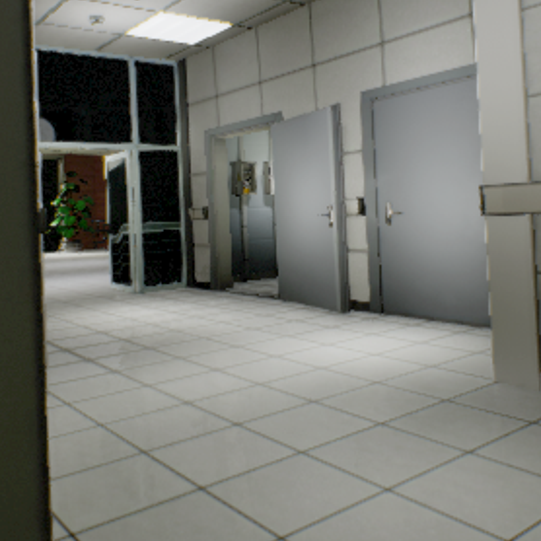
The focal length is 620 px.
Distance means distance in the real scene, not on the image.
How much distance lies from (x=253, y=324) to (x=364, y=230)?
144 cm

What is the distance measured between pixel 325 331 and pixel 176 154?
14.9 ft

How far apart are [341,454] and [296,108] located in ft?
15.9

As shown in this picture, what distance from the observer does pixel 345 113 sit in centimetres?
623

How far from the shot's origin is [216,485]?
8.34 feet

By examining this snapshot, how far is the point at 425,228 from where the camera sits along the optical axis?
18.3 ft

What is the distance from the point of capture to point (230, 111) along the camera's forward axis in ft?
25.9

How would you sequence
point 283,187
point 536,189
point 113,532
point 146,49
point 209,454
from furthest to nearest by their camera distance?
1. point 146,49
2. point 283,187
3. point 536,189
4. point 209,454
5. point 113,532

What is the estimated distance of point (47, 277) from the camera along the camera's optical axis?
39.0 ft

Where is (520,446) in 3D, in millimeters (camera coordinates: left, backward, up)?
(-1071, -2746, -734)

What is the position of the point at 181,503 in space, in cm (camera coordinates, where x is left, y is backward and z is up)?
(32, -241, -83)

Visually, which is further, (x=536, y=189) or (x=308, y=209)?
(x=308, y=209)

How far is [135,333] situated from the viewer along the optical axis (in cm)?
578

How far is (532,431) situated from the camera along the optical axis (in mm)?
2913

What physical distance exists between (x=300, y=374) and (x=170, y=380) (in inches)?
32.9

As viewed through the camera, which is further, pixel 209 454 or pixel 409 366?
pixel 409 366

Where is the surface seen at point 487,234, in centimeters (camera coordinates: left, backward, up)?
(-127, -361, 23)

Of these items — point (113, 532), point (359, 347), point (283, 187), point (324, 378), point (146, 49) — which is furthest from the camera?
point (146, 49)

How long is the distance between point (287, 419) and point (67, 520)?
4.03 ft

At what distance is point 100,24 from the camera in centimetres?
667

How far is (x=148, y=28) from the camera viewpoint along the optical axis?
7146 mm

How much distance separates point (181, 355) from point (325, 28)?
374 cm

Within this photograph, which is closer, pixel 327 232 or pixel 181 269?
pixel 327 232
